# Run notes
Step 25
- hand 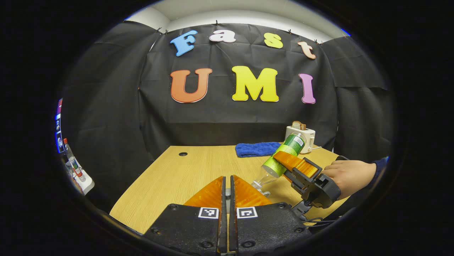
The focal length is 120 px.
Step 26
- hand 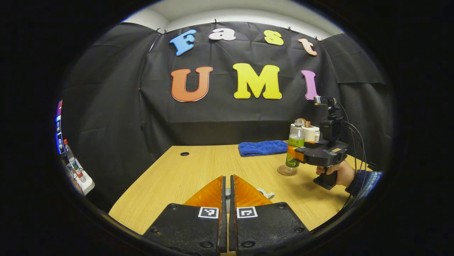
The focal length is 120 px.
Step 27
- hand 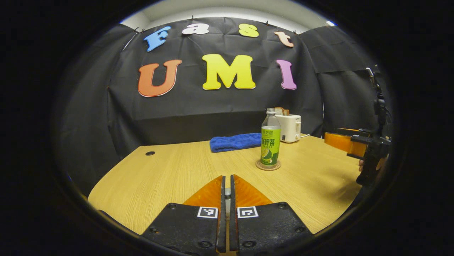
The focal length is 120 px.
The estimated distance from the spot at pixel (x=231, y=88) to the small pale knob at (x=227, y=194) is 63.8 cm.
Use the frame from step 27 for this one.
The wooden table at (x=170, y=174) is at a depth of 30.2 cm.
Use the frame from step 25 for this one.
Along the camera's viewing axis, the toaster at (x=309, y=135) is 50.8 cm out.
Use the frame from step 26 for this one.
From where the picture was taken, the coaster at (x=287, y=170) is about 38.2 cm away.
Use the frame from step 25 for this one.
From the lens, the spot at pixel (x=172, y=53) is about 61.8 cm away.
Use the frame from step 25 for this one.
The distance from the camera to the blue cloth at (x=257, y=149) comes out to 61.5 cm.
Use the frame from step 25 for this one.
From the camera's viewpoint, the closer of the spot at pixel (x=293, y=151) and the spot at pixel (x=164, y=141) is the spot at pixel (x=293, y=151).
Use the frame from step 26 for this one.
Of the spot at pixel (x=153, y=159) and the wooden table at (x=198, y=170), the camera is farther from the spot at pixel (x=153, y=159).
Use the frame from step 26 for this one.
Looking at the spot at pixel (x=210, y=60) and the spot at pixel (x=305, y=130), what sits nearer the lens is the spot at pixel (x=305, y=130).
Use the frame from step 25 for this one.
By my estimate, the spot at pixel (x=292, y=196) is 25.7 cm from the camera.
